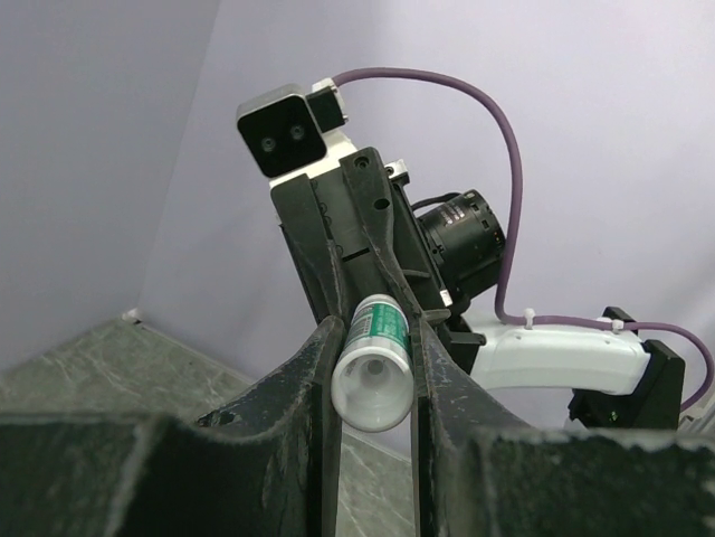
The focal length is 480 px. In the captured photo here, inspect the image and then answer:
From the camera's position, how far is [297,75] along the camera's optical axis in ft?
2.617

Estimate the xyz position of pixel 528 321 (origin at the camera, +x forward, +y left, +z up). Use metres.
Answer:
(0.409, -0.150, -0.046)

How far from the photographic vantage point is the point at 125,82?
27.41 inches

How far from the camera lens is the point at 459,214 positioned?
1.099 feet

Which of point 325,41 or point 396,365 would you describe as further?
point 325,41

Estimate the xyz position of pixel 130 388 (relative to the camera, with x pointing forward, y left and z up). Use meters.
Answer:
(0.781, 0.352, -0.187)

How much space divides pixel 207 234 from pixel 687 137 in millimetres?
817

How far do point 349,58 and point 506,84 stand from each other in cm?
25.1

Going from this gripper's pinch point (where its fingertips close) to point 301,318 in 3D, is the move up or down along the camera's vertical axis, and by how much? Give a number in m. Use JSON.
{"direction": "down", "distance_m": 0.073}

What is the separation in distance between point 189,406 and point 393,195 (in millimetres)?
653

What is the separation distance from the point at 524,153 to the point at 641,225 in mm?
223

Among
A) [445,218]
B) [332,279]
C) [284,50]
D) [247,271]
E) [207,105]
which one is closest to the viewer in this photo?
[332,279]

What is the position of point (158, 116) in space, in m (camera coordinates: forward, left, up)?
(0.789, 0.312, 0.238)

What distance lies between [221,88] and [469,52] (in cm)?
41.2

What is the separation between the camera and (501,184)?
2.461 ft

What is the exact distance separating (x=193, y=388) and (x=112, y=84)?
0.476m

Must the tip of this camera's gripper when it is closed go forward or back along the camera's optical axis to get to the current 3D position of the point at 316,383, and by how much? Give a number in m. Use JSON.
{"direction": "back", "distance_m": 0.054}

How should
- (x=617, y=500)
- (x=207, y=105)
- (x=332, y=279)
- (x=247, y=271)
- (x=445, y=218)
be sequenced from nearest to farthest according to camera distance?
(x=617, y=500) < (x=332, y=279) < (x=445, y=218) < (x=207, y=105) < (x=247, y=271)

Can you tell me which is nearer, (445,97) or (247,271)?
(445,97)

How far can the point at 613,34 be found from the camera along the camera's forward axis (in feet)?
2.223

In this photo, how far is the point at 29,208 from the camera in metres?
0.646

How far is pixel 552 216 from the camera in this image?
762 millimetres

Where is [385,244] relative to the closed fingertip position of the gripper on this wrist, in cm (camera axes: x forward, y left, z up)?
(10.4, -0.7, 3.1)

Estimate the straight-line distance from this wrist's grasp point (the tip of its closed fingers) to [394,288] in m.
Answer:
0.097

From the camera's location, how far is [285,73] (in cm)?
80.0

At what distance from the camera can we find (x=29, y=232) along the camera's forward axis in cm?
66.3

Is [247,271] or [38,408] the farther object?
[247,271]
